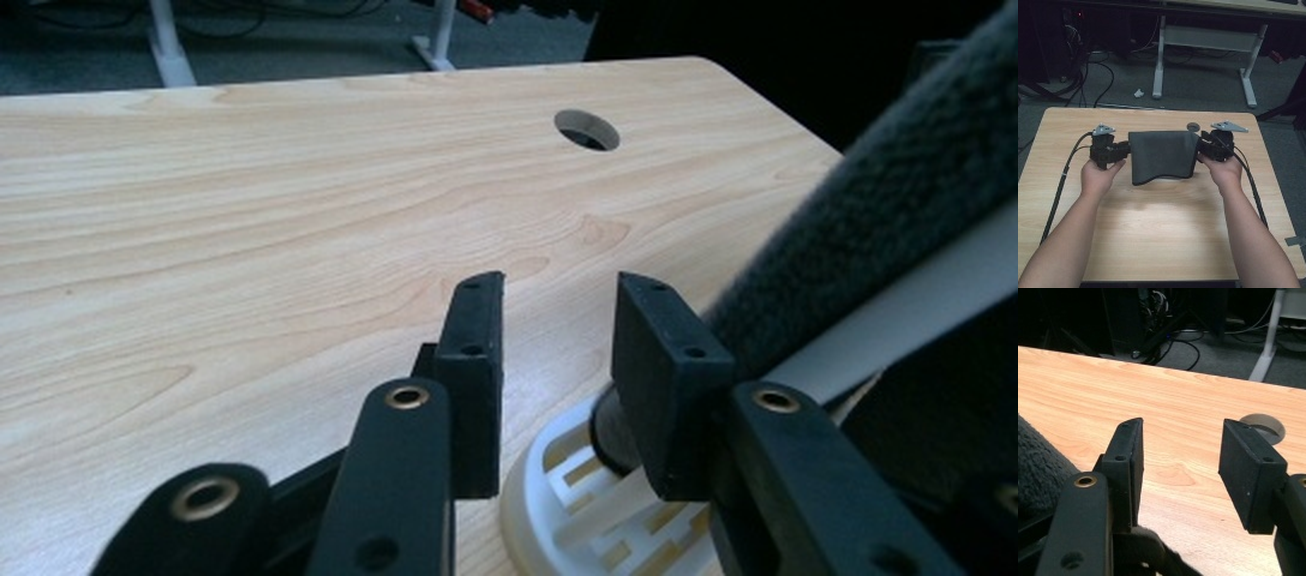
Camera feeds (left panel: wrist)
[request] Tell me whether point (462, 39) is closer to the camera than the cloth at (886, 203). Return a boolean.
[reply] False
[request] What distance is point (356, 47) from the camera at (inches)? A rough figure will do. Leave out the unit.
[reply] 63
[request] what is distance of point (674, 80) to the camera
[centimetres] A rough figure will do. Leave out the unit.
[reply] 47
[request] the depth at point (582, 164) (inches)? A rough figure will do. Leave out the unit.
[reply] 13
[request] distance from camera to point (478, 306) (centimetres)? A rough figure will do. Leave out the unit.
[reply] 9
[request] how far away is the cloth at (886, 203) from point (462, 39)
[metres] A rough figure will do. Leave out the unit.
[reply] 2.03
